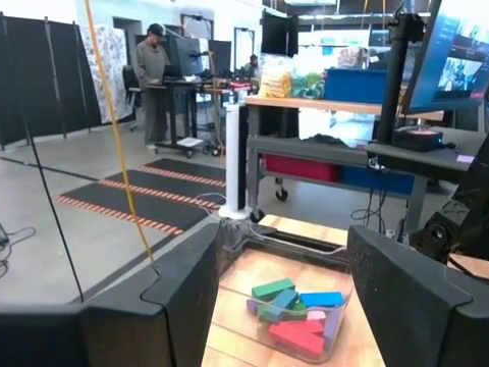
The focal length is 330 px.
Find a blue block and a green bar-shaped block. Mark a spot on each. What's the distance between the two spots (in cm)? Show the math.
Blue block: pixel (327, 299), depth: about 53.7 cm
Green bar-shaped block: pixel (264, 292), depth: about 54.4 cm
Offset in the image plane: about 10.3 cm
Depth offset = 54.4 - 53.7 = 0.7 cm
Straight-line distance = sqrt(offset in the image plane^2 + depth offset^2) = sqrt(10.3^2 + 0.7^2) = 10.3 cm
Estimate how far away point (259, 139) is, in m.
2.443
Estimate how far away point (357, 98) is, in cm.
213.9
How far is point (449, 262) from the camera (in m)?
0.681
